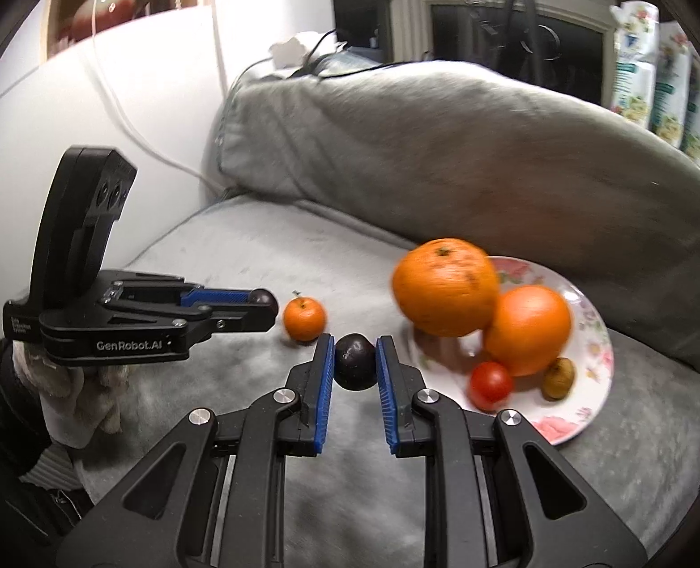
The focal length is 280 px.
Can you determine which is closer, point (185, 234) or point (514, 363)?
point (514, 363)

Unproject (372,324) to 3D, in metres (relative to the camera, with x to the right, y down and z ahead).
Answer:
(0.020, 0.035, 0.237)

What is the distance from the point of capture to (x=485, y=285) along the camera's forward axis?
14.9 cm

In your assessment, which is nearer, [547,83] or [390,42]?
[547,83]

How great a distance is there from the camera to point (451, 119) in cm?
18.9

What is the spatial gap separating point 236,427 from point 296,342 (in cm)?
16.0

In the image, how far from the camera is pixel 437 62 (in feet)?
0.634

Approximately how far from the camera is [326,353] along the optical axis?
0.349ft

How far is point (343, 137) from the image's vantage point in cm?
26.8

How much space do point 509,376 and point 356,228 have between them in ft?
0.841

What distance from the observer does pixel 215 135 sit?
0.398 metres

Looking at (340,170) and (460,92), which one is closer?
(460,92)

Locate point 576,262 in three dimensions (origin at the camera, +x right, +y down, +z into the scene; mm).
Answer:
(211, -17, 192)

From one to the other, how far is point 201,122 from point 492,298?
19.44 inches

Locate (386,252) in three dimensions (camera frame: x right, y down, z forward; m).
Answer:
(0.041, -0.036, 0.308)

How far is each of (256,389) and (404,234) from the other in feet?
0.751

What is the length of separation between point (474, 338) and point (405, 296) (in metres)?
0.091

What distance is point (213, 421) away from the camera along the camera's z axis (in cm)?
6.5

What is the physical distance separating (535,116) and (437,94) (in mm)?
86

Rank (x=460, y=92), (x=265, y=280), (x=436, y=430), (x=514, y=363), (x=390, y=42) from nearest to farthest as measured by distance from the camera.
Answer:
(x=436, y=430) → (x=514, y=363) → (x=460, y=92) → (x=265, y=280) → (x=390, y=42)

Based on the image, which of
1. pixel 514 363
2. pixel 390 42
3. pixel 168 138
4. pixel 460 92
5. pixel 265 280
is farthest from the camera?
pixel 390 42

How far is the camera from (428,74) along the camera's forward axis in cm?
18.8

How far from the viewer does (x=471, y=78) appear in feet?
0.548
